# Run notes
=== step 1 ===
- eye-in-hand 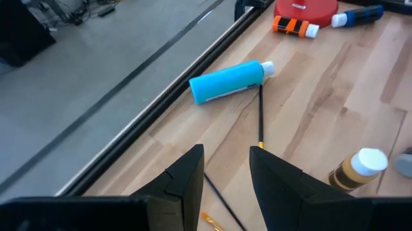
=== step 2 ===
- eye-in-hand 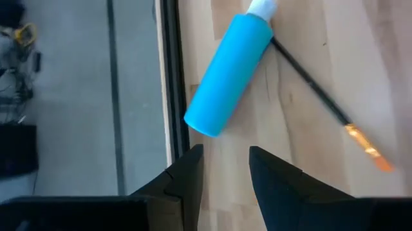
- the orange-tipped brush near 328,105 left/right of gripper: right
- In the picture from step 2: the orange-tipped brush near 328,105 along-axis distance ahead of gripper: 11 centimeters
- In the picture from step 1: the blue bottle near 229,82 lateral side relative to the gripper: right
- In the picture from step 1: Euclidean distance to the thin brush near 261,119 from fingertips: 28 centimeters
